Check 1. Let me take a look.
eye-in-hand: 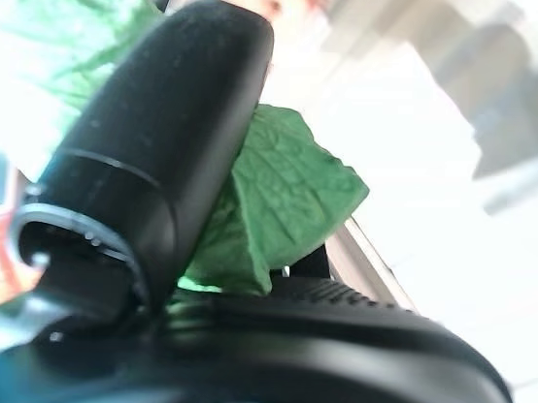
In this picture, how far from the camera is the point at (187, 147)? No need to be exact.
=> approx. 6 cm
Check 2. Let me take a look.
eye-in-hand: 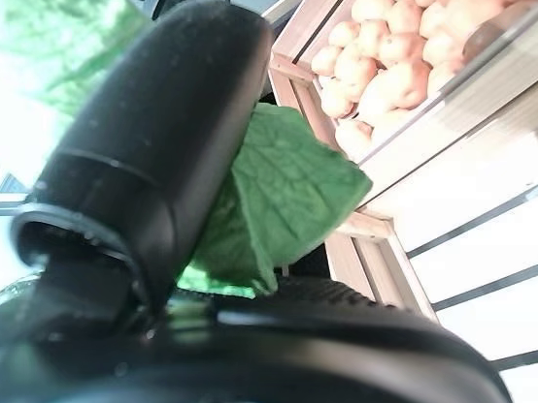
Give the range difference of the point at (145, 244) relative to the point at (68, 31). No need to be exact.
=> approx. -3 cm
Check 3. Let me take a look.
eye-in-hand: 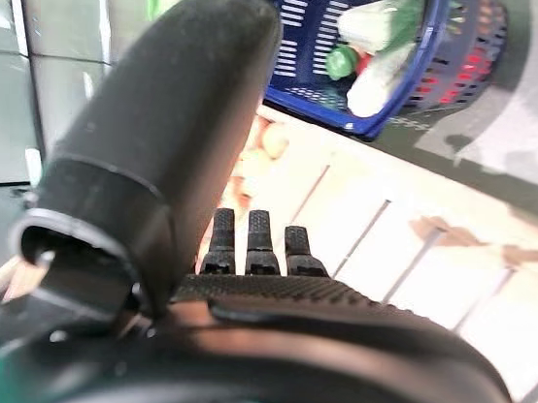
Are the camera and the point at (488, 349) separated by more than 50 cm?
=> no
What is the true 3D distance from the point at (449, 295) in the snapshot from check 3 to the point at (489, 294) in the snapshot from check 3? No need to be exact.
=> approx. 4 cm
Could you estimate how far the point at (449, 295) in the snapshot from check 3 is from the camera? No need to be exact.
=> approx. 36 cm
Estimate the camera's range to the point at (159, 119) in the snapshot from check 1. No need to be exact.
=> approx. 6 cm
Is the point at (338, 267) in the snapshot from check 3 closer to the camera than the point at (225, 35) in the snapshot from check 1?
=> no
